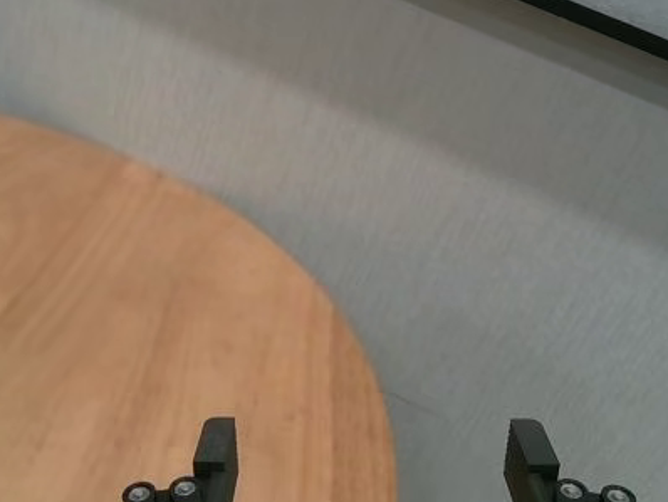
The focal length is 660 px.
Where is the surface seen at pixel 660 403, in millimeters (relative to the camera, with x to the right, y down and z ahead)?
(277, 130, 558)

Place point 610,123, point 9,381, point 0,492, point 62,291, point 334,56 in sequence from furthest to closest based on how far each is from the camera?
point 334,56 → point 610,123 → point 62,291 → point 9,381 → point 0,492

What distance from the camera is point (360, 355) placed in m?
0.451

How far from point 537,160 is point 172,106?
12.09 inches

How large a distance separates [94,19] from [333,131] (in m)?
0.225

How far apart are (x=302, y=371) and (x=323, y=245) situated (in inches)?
7.41

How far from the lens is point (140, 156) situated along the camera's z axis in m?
0.597

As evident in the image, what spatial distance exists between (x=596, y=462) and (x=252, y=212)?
38.3cm

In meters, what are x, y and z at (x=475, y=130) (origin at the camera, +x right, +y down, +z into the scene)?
(0.109, -0.093, 0.514)

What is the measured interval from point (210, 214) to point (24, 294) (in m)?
0.193

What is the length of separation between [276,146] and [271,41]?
0.085m

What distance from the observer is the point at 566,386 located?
0.575 metres

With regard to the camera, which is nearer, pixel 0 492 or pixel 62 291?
pixel 0 492

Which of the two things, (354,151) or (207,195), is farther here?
(207,195)

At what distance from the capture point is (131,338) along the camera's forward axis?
15.24 inches

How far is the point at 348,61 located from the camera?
0.519 meters

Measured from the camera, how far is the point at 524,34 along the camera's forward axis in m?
0.479

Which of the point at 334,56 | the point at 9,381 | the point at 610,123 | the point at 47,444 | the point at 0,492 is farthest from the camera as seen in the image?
the point at 334,56

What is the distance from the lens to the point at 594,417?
579 mm

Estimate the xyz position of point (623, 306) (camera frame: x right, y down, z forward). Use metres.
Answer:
(0.234, 0.045, 0.535)

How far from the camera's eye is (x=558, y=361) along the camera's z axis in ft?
1.864

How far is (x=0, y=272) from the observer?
15.67 inches
